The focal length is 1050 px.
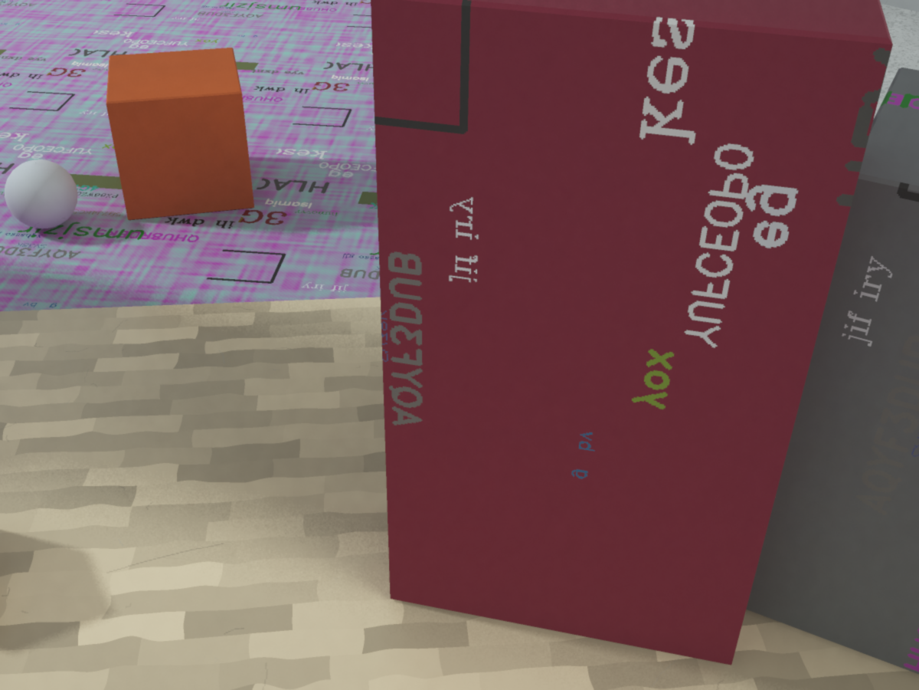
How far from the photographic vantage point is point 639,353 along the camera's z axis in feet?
0.733

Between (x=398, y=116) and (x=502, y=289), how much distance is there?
0.139ft

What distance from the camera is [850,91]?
0.183 metres

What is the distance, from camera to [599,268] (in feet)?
0.701

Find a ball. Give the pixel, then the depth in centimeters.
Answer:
(40, 194), 43.5 centimeters

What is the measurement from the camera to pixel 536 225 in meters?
0.211

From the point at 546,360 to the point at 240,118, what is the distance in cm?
26.3

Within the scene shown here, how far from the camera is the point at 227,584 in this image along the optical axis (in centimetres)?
29.1

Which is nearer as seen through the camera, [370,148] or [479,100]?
[479,100]

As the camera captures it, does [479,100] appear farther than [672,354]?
No

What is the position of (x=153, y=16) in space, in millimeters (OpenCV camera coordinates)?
(-197, -212, 680)

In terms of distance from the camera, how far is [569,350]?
0.745ft

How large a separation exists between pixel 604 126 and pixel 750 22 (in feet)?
0.102

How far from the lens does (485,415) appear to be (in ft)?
0.796

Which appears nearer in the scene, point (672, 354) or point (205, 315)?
point (672, 354)

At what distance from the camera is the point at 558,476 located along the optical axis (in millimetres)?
248

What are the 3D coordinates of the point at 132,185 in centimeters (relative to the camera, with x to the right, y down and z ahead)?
(-14.0, -6.8, 45.1)
